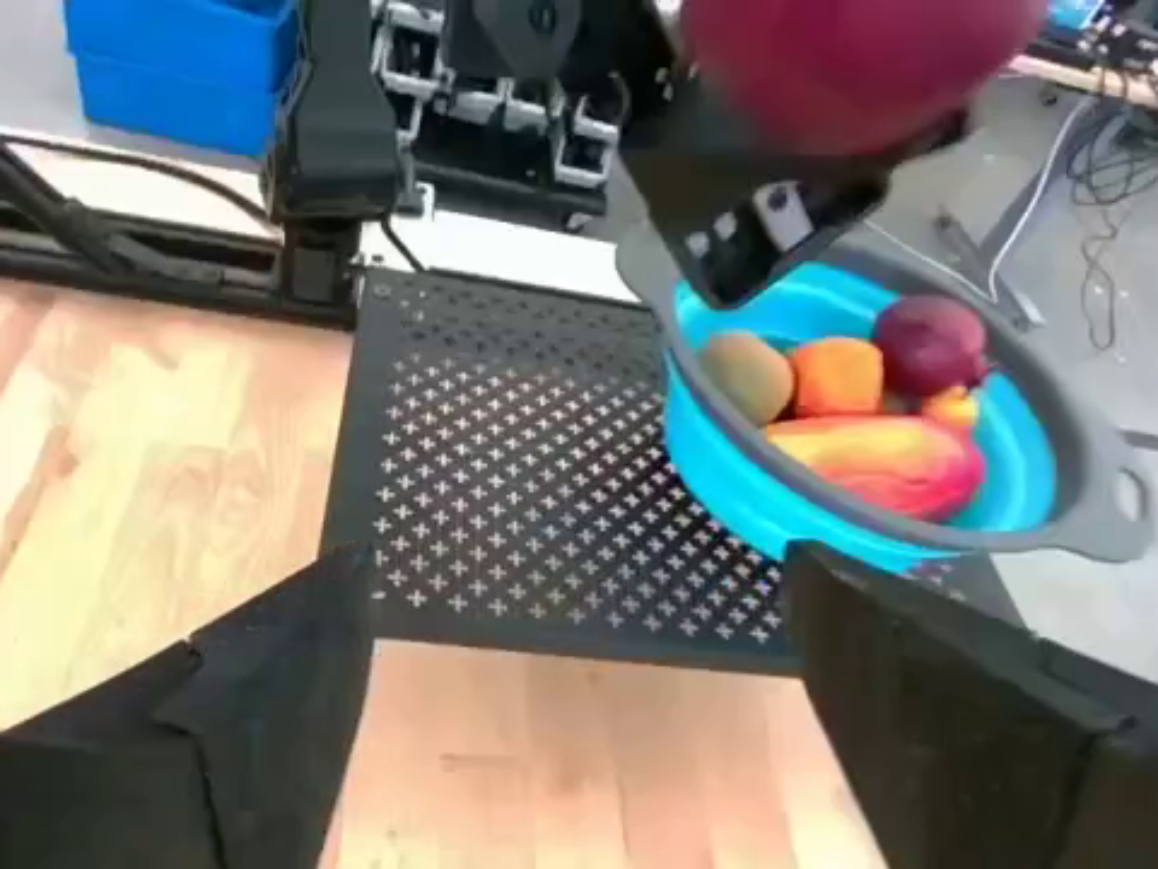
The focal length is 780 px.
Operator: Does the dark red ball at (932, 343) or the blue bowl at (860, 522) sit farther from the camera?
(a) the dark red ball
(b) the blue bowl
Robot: (a)
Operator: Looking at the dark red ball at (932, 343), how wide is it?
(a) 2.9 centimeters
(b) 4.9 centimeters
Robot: (b)
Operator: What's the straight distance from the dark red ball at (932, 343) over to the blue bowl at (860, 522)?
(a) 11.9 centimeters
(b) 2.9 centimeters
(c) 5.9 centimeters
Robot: (a)
